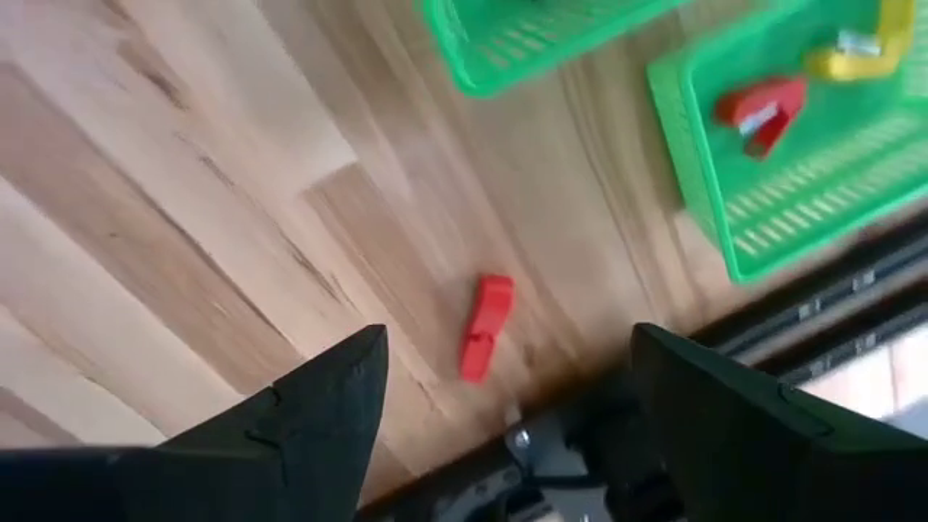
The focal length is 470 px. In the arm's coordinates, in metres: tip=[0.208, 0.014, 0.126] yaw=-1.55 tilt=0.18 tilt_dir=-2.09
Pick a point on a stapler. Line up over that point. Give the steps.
Stapler: at (486, 326)
Where the gripper would land: (452, 173)
Offset right in the image ≈ 0.018 m
Offset up in the image ≈ -0.090 m
Image right, in the arm's axes = (cos(yaw), sin(yaw)) = (cos(-1.55), sin(-1.55)) = (0.021, -1.000)
Image up, in the arm's axes = (-sin(yaw), cos(yaw)) = (1.000, 0.021)
Move = offset right × image right + offset up × image up = 0.018 × (0.021, -1.000) + (-0.090) × (1.000, 0.021) = (-0.090, -0.020) m
Goal = tip + move = (0.208, 0.014) + (-0.090, -0.020) = (0.118, -0.006) m
Length of the move = √((-0.090)² + (-0.020)²) = 0.092 m
Lined up already (within 0.02 m)? 0.092 ≥ 0.02, so no
